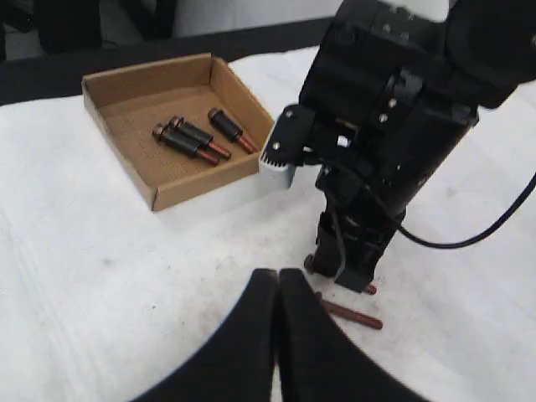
| width (the single cardboard box) (inches) | 6.6 |
